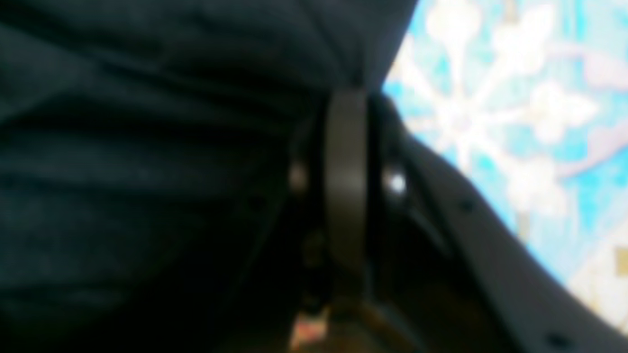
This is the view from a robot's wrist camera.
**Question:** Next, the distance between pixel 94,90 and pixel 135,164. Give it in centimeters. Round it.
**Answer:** Approximately 2 centimetres

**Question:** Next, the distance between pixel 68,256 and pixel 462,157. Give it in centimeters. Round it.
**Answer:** Approximately 10 centimetres

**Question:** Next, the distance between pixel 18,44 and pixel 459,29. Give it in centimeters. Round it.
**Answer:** Approximately 10 centimetres

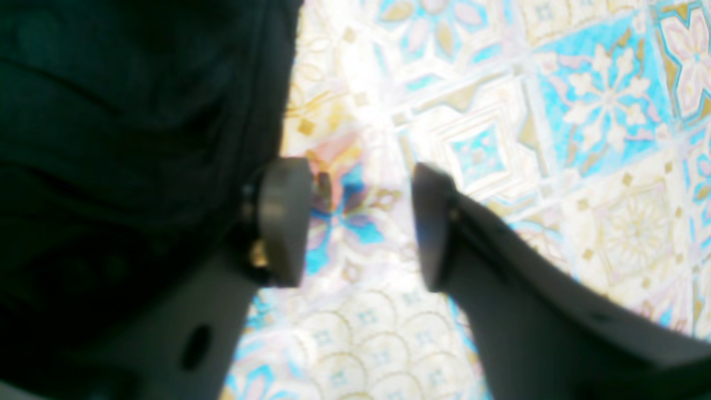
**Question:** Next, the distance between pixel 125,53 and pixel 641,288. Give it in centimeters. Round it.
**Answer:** Approximately 33 centimetres

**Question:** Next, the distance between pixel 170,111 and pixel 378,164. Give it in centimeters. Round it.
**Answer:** Approximately 10 centimetres

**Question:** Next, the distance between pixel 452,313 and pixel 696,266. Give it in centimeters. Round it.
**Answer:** Approximately 18 centimetres

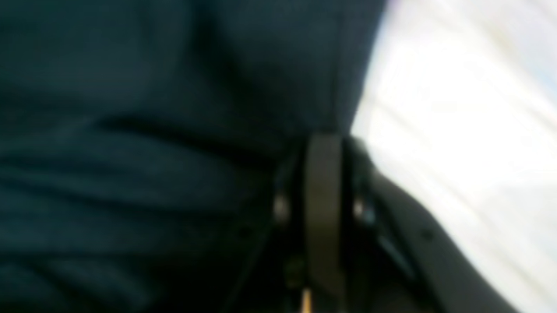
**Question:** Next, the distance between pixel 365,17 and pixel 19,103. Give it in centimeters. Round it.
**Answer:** Approximately 10 centimetres

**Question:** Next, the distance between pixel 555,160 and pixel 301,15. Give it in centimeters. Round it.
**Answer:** Approximately 8 centimetres

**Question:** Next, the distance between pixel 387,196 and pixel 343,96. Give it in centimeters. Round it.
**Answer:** Approximately 3 centimetres

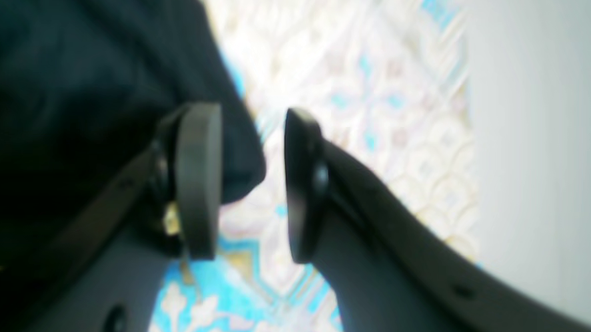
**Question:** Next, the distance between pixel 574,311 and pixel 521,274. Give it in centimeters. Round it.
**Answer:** Approximately 6 centimetres

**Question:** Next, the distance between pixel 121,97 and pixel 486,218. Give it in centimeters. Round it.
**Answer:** Approximately 25 centimetres

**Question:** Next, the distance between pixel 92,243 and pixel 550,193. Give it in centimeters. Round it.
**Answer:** Approximately 33 centimetres

